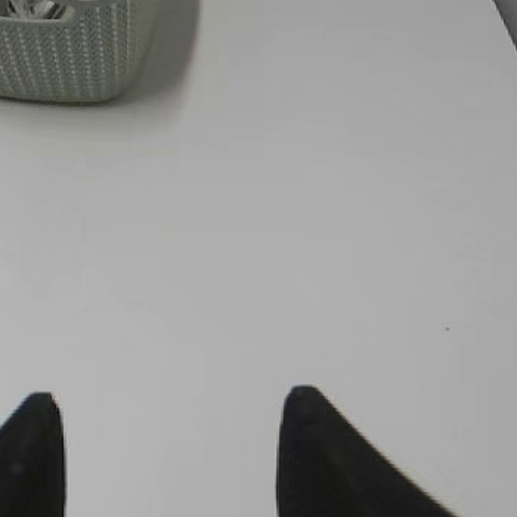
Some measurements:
Q: For the next grasp on the basket @ <80, 56>, shift left or shift right?
A: Left!
Q: If the gripper moves 200 mm in the direction it points, is it still short of the basket @ <80, 56>, or not?
A: Yep.
